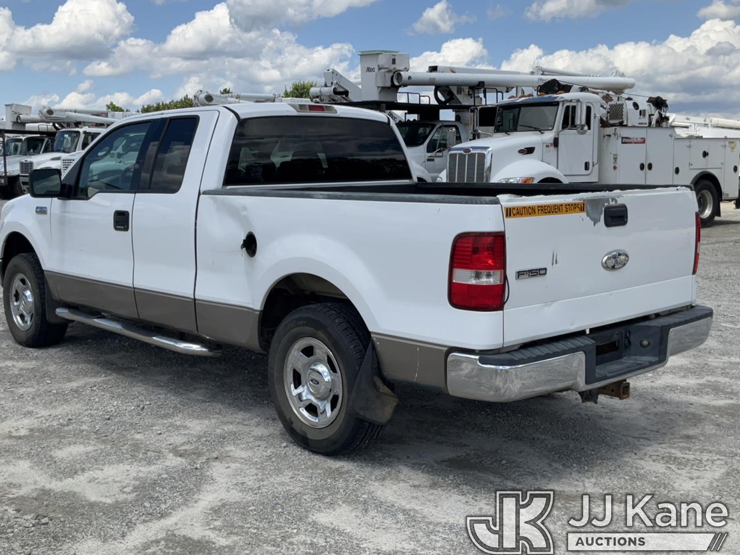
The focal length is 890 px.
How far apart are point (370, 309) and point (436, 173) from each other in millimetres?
14161

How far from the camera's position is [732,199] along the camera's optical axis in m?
19.5

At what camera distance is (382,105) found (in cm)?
1888

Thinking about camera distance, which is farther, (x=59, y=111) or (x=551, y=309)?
(x=59, y=111)

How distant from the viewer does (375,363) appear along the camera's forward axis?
4617 millimetres

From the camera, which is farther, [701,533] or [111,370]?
[111,370]

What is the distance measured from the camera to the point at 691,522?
4165 mm

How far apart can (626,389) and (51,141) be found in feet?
89.4

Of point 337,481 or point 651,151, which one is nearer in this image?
point 337,481

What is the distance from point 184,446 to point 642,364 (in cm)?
262

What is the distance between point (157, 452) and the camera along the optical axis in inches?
200

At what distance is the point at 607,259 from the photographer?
466cm

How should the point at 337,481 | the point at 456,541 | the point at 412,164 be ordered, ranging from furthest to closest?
1. the point at 412,164
2. the point at 337,481
3. the point at 456,541

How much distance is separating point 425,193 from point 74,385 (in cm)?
292

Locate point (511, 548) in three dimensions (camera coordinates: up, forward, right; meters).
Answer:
(-1.17, 3.89, 0.61)

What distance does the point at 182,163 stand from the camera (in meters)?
5.85

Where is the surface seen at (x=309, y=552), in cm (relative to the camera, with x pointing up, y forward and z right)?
(-117, 382, -26)

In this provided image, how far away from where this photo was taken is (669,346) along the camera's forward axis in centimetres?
499

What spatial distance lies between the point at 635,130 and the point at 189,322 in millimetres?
12977

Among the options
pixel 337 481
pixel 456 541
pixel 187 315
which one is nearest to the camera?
pixel 456 541

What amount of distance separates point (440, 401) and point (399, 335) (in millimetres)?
1781

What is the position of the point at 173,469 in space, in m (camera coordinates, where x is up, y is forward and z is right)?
(-1.03, 4.81, -1.06)

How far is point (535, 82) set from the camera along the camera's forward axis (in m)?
19.8
